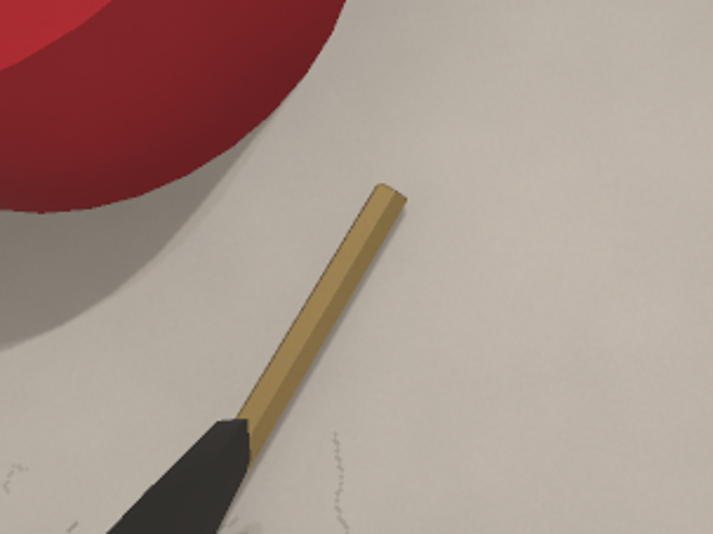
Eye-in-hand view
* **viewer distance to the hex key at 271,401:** 14.9 cm
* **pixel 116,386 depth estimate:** 16.4 cm
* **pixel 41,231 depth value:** 17.6 cm
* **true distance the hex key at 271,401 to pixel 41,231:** 5.9 cm
